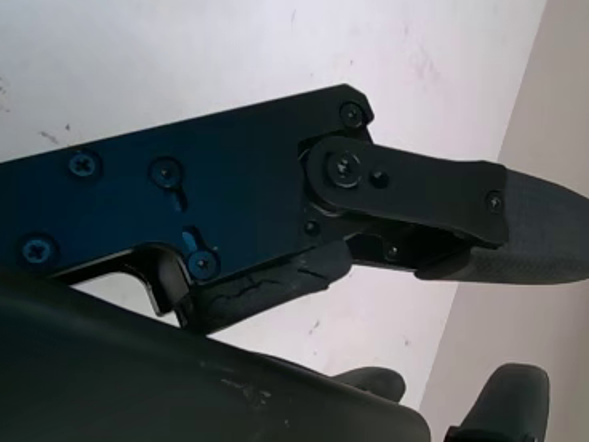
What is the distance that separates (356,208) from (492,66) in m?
0.48

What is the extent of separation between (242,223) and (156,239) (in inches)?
0.43

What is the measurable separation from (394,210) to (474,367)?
470mm

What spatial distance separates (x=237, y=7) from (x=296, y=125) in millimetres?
211

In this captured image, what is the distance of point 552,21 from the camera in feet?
1.95

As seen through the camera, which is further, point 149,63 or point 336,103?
point 149,63

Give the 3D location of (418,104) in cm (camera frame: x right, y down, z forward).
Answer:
(8.4, -7.9, 42.4)

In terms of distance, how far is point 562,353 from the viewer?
50.7 centimetres

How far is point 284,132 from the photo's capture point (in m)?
0.09

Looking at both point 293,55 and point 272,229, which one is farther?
point 293,55

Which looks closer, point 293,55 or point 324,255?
point 324,255

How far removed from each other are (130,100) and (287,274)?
0.18 m

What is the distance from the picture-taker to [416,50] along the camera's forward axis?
1.343ft

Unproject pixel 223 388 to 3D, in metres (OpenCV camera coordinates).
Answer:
(-0.007, 0.017, 0.067)

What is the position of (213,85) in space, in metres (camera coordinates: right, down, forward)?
(-0.033, -0.057, 0.279)

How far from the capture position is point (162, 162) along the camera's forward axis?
8.0 cm

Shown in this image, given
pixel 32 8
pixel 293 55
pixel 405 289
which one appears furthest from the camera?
pixel 405 289

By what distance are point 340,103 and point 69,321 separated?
5.0 cm

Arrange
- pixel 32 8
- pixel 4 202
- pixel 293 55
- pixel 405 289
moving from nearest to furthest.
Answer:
pixel 4 202 < pixel 32 8 < pixel 293 55 < pixel 405 289

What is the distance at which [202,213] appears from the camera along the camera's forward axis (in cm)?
8.1

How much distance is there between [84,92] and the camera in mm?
233

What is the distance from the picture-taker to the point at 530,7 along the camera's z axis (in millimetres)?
566

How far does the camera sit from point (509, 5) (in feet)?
1.73
